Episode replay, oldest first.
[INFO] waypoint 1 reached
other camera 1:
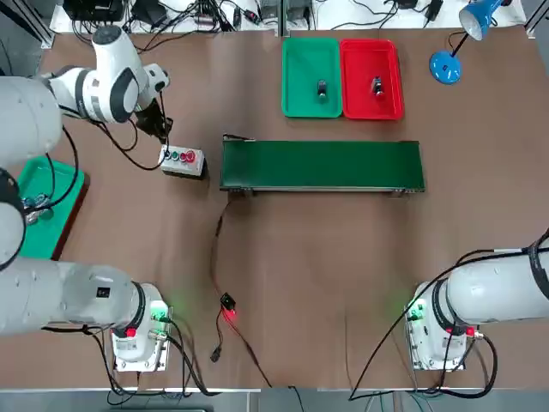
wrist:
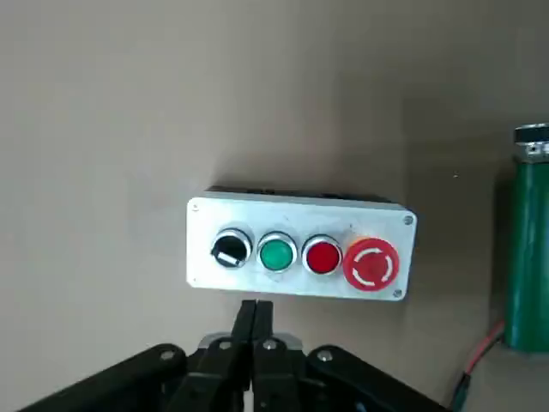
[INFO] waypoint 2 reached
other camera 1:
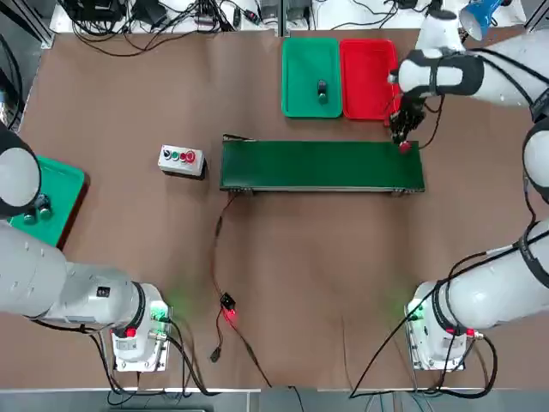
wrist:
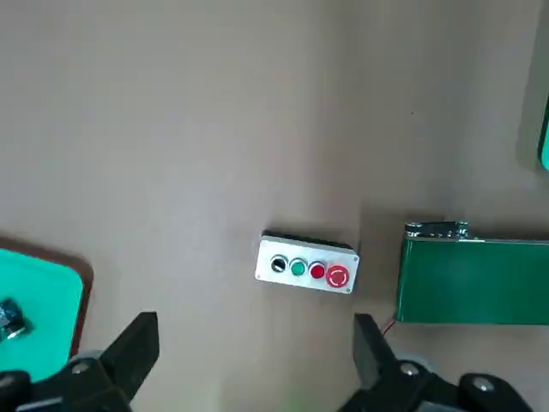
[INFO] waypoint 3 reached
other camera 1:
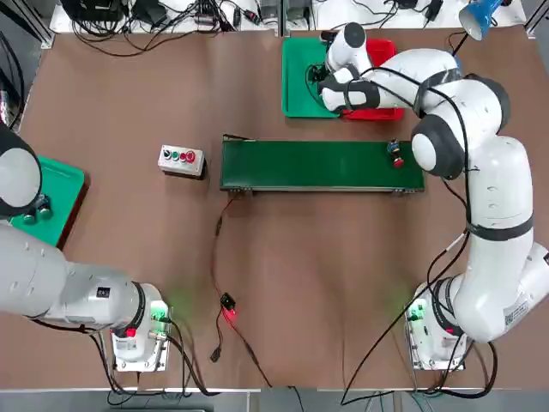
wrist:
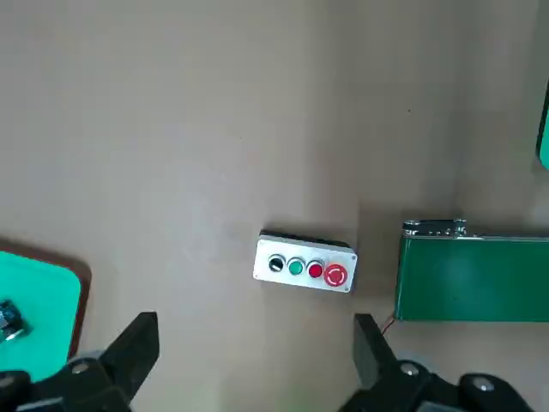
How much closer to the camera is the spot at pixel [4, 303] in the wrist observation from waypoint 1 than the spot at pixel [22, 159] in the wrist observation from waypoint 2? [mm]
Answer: 258 millimeters.
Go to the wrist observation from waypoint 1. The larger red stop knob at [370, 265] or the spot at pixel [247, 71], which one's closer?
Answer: The larger red stop knob at [370, 265].
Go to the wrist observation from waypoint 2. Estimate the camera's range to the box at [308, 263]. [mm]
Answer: 562 millimeters.
